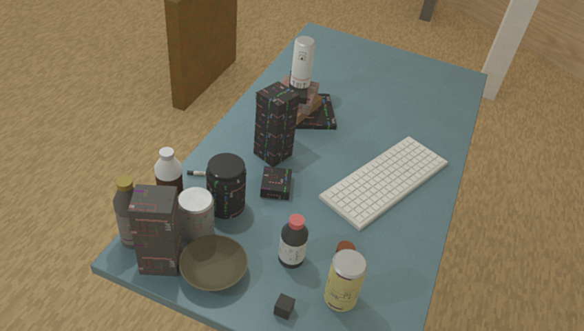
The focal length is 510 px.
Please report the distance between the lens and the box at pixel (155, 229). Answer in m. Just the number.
0.91
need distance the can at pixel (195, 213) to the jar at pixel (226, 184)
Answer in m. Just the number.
0.09
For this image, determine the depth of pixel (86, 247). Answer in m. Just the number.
2.13
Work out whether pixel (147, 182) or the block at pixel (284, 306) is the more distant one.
pixel (147, 182)
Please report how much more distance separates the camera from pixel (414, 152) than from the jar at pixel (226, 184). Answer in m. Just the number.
0.29
